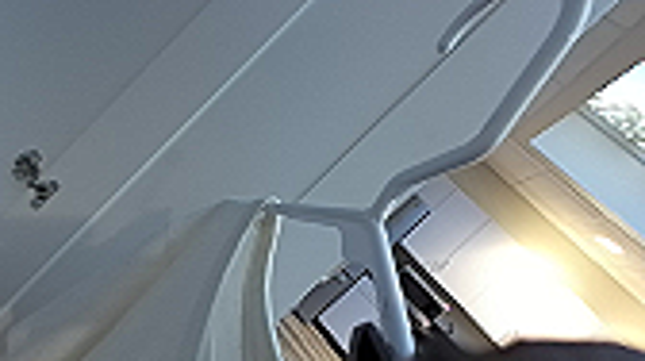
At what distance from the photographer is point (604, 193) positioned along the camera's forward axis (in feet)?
7.165

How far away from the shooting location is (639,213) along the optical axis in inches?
84.40

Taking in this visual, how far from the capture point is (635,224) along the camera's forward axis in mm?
2142

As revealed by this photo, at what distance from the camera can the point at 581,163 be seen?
87.30 inches

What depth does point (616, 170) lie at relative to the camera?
217.8cm

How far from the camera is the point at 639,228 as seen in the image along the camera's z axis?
2.134 metres

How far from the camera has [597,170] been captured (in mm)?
2198

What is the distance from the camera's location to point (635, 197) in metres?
2.151
